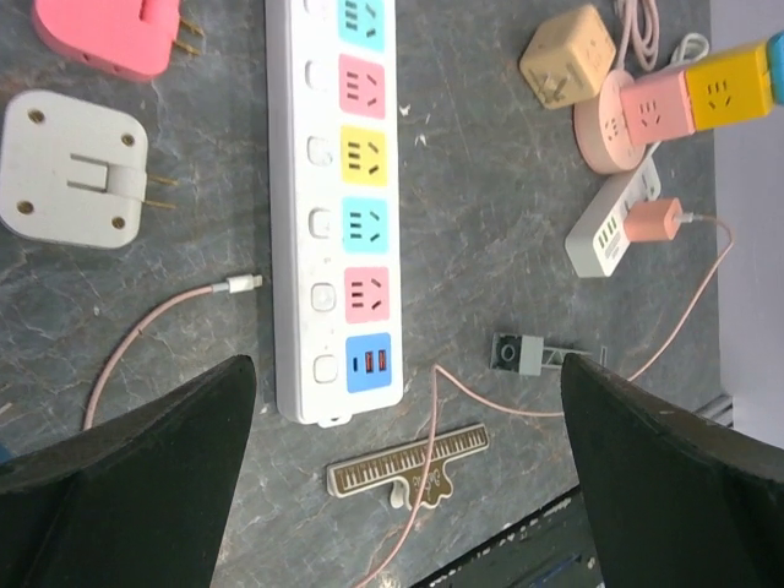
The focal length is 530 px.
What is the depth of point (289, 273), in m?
0.295
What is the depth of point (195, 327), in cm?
28.7
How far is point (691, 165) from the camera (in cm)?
71.9
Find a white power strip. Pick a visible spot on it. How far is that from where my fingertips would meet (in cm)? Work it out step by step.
Where the fingertips would meet: at (405, 362), depth ≈ 14.9 cm
White power strip: at (330, 36), depth ≈ 30.4 cm
Forward = object depth - fingertip depth = 30.4 - 14.9 = 15.5 cm
Right of the fingertips ≈ -4.6 cm
Down from the fingertips ≈ -16.8 cm
Straight-line distance = √(forward² + right² + down²) = √(15.5² + (-4.6)² + (-16.8)²) = 23.3 cm
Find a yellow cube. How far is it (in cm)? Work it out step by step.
Location: (727, 80)
Edge pixels: (723, 52), (738, 122)
Span in the image = √((738 - 723)² + (122 - 52)²) = 72 px
True span ≈ 6.3 cm
Distance from the camera = focal length · true span / span in the image = 530 · 6.3 / 72 = 46.4 cm
